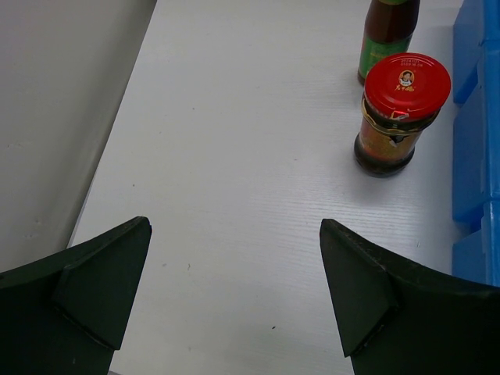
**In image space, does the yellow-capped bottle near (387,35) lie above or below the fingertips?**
above

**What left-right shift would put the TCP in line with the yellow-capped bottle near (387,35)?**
0.156 metres right

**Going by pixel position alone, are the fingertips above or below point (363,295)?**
above

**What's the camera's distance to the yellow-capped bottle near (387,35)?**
around 0.324 metres

